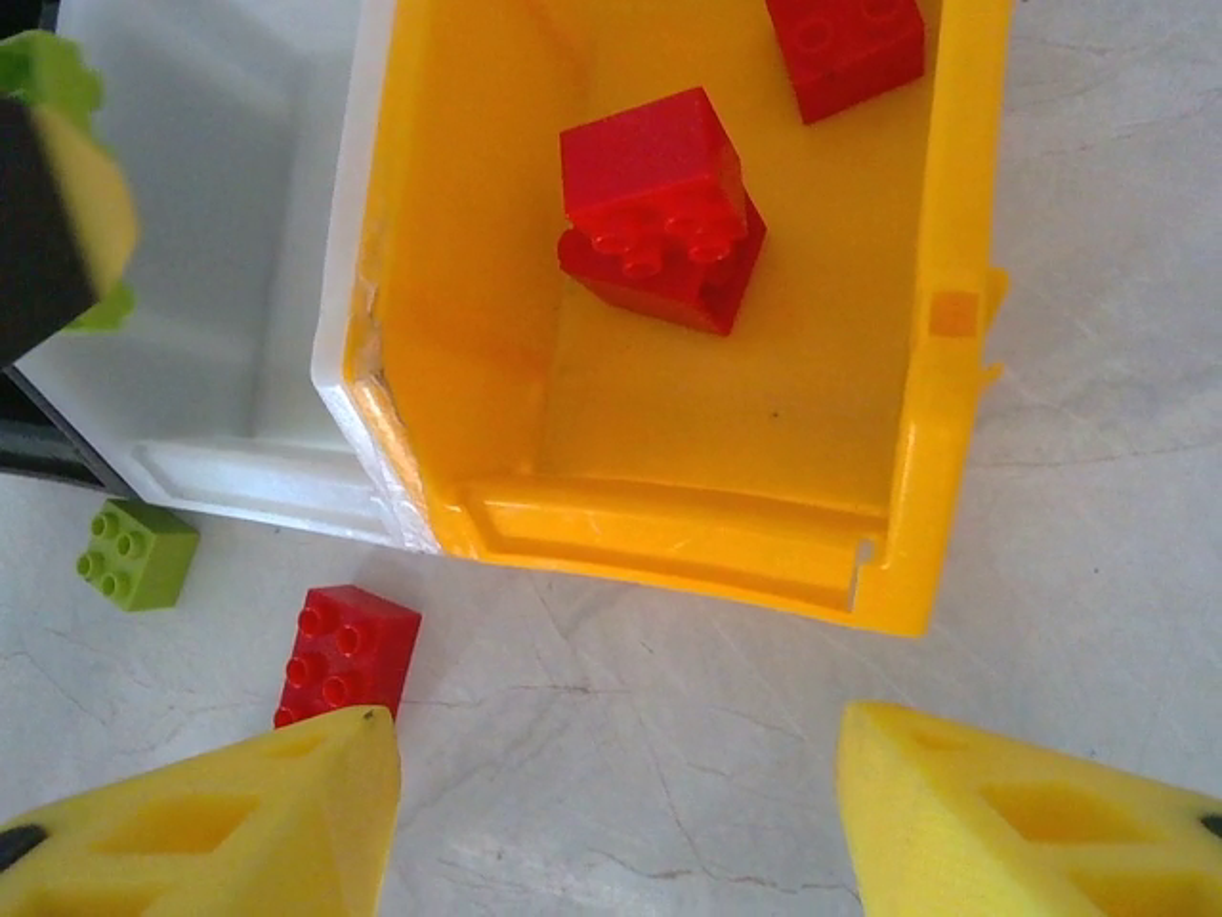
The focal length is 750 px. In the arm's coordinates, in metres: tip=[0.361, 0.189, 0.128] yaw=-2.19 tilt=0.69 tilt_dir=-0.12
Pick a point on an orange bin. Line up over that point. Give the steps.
Orange bin: pixel (669, 526)
Where the gripper would land: (771, 646)
Error right in the image ≈ -0.013 m
Error up in the image ≈ 0.031 m
Image right, in the arm's axes = (cos(yaw), sin(yaw)) = (cos(-2.19), sin(-2.19)) = (-0.580, -0.814)
Image up, in the arm's axes = (-sin(yaw), cos(yaw)) = (0.814, -0.580)
Move = error right × image right + error up × image up = -0.013 × (-0.580, -0.814) + 0.031 × (0.814, -0.580) = (0.033, -0.007) m
New position = tip + move = (0.361, 0.189) + (0.033, -0.007) = (0.394, 0.182) m
Length of the move = √(0.033² + (-0.007)²) = 0.034 m
Lined up already (within 0.02 m)? 0.034 ≥ 0.02, so no
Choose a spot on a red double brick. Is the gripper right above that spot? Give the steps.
Red double brick: pixel (659, 209)
Where the gripper would land: (771, 646)
Error right in the image ≈ -0.007 m
Error up in the image ≈ 0.094 m
Image right, in the arm's axes = (cos(yaw), sin(yaw)) = (cos(-2.19), sin(-2.19)) = (-0.580, -0.814)
Image up, in the arm's axes = (-sin(yaw), cos(yaw)) = (0.814, -0.580)
Move = error right × image right + error up × image up = -0.007 × (-0.580, -0.814) + 0.094 × (0.814, -0.580) = (0.081, -0.049) m
New position = tip + move = (0.361, 0.189) + (0.081, -0.049) = (0.442, 0.140) m
Length of the move = √(0.081² + (-0.049)²) = 0.095 m
Lined up (within 0.02 m)? 0.095 ≥ 0.02, so no
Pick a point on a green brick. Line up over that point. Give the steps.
Green brick: pixel (134, 554)
Where the gripper would land: (771, 646)
Error right in the image ≈ -0.218 m
Error up in the image ≈ 0.027 m
Image right, in the arm's axes = (cos(yaw), sin(yaw)) = (cos(-2.19), sin(-2.19)) = (-0.580, -0.814)
Image up, in the arm's axes = (-sin(yaw), cos(yaw)) = (0.814, -0.580)
Move = error right × image right + error up × image up = -0.218 × (-0.580, -0.814) + 0.027 × (0.814, -0.580) = (0.148, 0.162) m
New position = tip + move = (0.361, 0.189) + (0.148, 0.162) = (0.509, 0.351) m
Length of the move = √(0.148² + 0.162²) = 0.219 m
Lined up already (within 0.02 m)? 0.219 ≥ 0.02, so no
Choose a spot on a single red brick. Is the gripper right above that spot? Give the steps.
Single red brick: pixel (348, 656)
Where the gripper would land: (771, 646)
Error right in the image ≈ -0.121 m
Error up in the image ≈ -0.004 m
Image right, in the arm's axes = (cos(yaw), sin(yaw)) = (cos(-2.19), sin(-2.19)) = (-0.580, -0.814)
Image up, in the arm's axes = (-sin(yaw), cos(yaw)) = (0.814, -0.580)
Move = error right × image right + error up × image up = -0.121 × (-0.580, -0.814) + (-0.004) × (0.814, -0.580) = (0.067, 0.101) m
New position = tip + move = (0.361, 0.189) + (0.067, 0.101) = (0.428, 0.290) m
Length of the move = √(0.067² + 0.101²) = 0.121 m
Lined up (within 0.02 m)? 0.121 ≥ 0.02, so no
